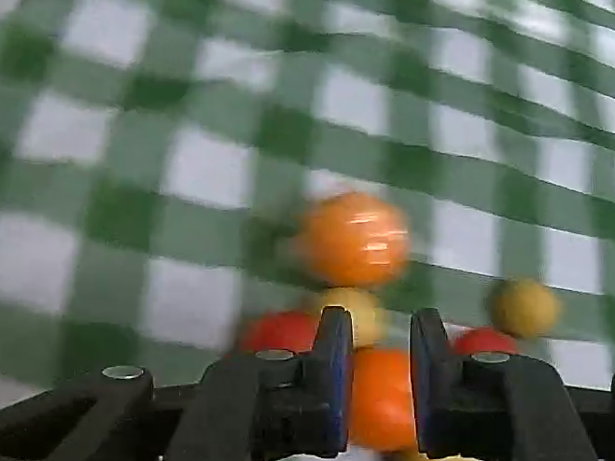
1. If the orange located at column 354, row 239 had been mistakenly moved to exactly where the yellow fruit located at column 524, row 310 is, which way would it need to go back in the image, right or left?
left
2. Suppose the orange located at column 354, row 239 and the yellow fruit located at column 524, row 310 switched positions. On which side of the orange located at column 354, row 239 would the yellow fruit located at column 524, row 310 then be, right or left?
left
